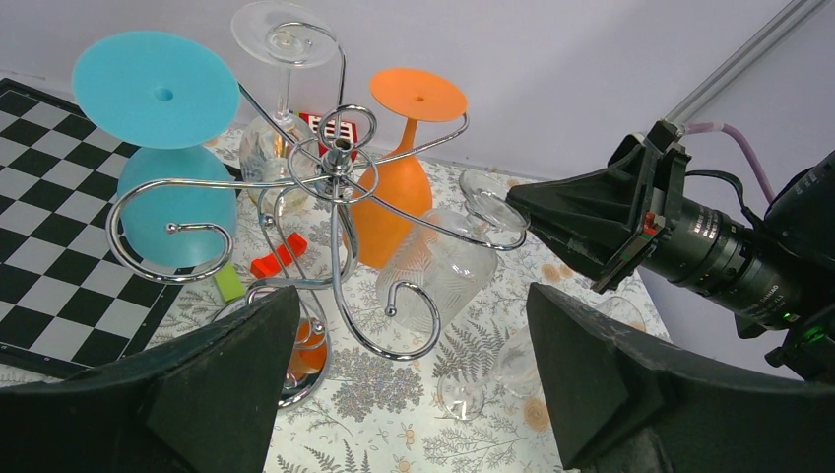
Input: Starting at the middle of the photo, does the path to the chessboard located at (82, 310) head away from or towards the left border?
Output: towards
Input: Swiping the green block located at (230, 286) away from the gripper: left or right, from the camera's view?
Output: left
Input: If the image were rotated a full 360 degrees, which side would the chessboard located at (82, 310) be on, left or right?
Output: left
